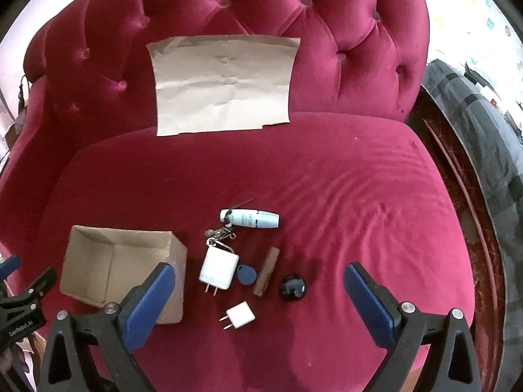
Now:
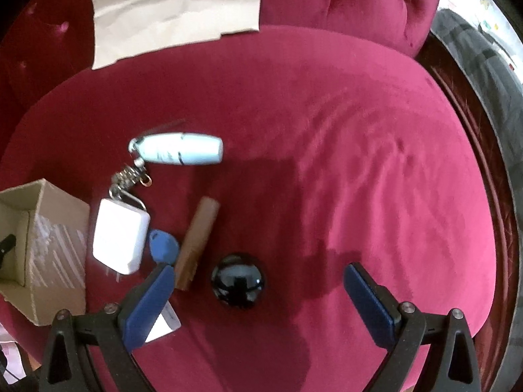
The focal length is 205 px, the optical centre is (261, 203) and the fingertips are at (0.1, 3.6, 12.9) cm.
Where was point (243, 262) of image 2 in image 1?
[296, 278]
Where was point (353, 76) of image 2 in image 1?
[352, 161]
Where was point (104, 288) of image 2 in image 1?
[201, 298]
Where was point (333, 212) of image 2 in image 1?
[339, 253]
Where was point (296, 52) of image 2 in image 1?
[317, 146]
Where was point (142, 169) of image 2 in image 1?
[230, 229]
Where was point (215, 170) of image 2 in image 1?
[274, 231]
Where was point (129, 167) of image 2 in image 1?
[222, 228]
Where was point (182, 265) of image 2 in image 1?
[262, 283]
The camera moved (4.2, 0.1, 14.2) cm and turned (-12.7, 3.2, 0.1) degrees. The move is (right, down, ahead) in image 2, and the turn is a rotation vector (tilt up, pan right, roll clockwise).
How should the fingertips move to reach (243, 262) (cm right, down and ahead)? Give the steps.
Match in image 1: (296, 278)
Lens distortion: too large to triangulate
Estimated depth ~ 12.0 cm
Right of the camera ~ -1.1 cm
Down from the camera ~ 3.6 cm
From the fingertips = (right, down, depth) - fingertips = (-1.1, 3.6, 12.0) - (0.1, 3.6, 12.9) = (-1.2, 0.0, -0.9) cm
Between the fingers? yes
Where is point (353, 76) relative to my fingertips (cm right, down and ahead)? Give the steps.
Match in image 1: (352, 161)
Lens distortion: too large to triangulate
Estimated depth ~ 21.8 cm
Right of the camera ~ 12.4 cm
Down from the camera ~ -17.3 cm
From the fingertips = (right, down, depth) - fingertips = (12.4, -17.3, 21.8) - (0.1, 3.6, 12.9) = (12.3, -20.9, 8.9) cm
Between the fingers? no
